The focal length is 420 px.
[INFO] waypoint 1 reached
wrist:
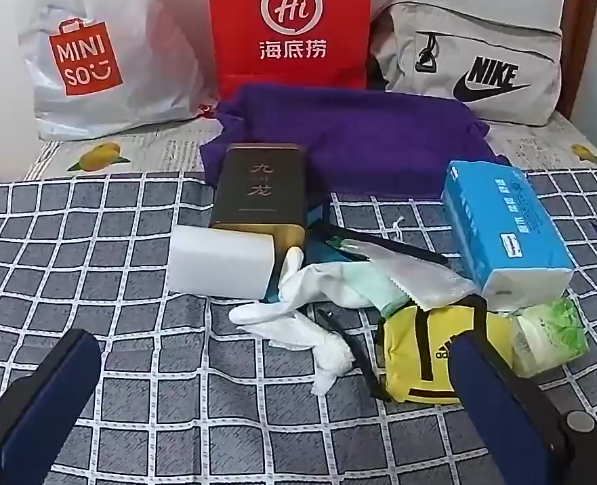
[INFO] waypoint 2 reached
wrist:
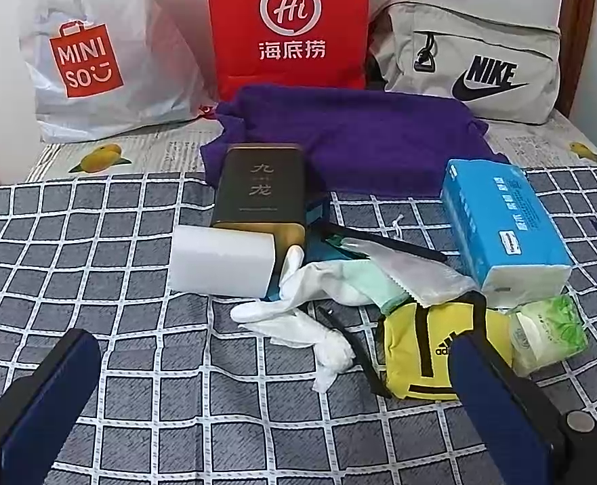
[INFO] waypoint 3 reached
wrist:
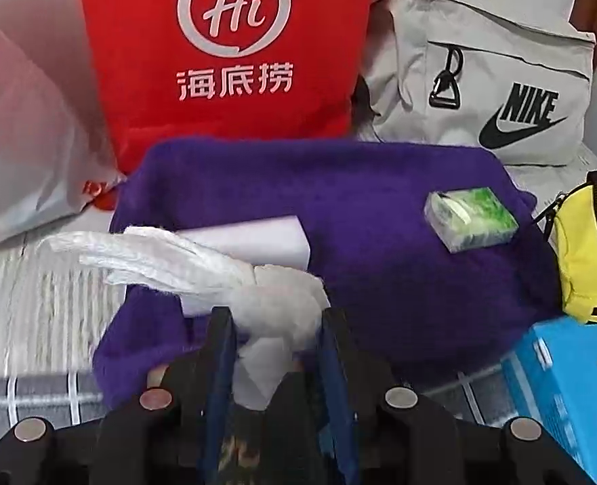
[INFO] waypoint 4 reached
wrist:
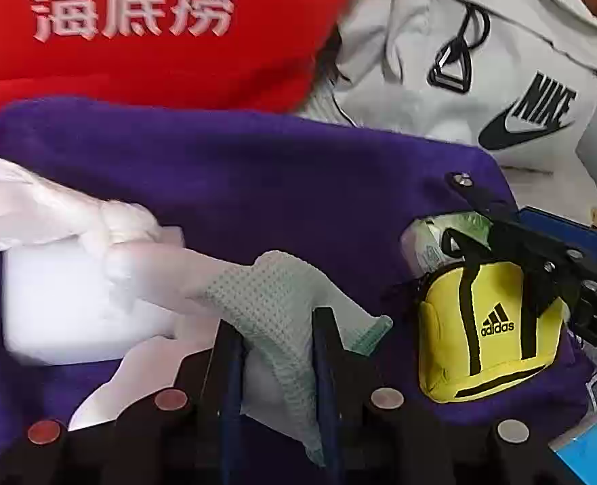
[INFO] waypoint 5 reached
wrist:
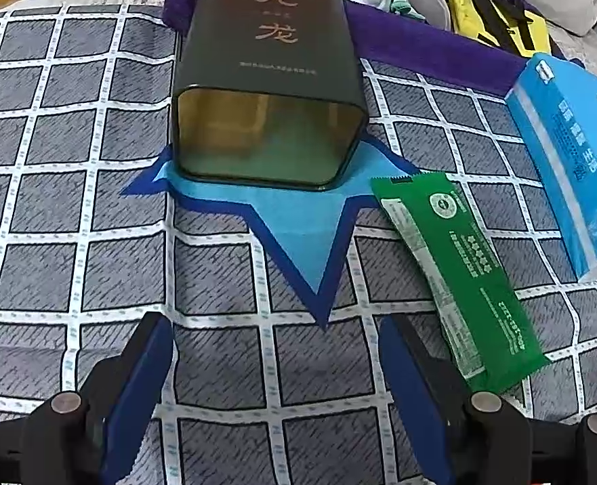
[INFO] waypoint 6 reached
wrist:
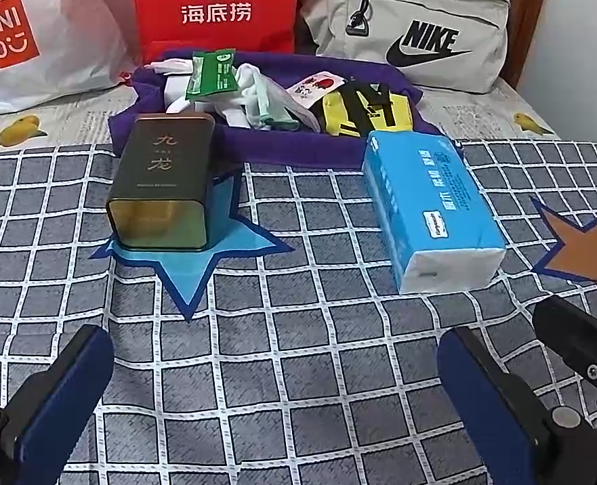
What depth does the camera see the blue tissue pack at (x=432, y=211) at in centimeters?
32.2 cm
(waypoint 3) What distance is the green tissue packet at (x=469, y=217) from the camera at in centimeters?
33.1 cm
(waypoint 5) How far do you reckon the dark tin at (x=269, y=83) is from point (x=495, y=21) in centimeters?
27.5 cm
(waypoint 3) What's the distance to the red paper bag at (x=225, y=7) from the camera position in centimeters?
26.7 cm
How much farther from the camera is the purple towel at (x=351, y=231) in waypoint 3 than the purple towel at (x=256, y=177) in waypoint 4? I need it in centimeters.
10.3 cm
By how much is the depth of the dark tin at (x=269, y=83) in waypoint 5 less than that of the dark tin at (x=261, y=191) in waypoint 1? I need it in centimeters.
20.2 cm
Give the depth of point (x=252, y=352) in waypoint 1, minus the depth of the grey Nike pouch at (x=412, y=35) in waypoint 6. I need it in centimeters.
-23.1 cm
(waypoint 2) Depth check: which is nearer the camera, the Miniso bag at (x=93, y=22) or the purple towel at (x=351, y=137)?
the Miniso bag
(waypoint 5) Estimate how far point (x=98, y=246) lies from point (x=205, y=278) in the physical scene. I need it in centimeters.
4.9 cm
